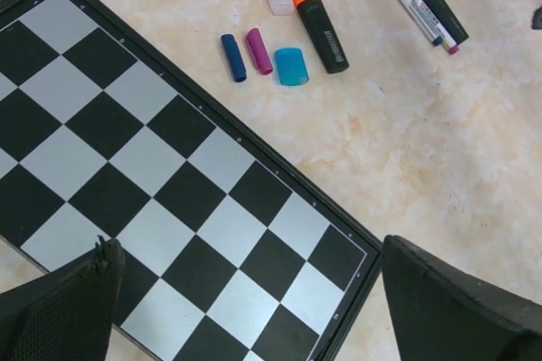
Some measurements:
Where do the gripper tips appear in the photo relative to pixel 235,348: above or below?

above

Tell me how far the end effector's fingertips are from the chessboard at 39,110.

approximately 0.190m

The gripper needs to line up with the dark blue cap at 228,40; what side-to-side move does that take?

0.023m left

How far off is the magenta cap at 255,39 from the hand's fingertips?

approximately 0.276m

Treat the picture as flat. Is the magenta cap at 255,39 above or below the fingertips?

above

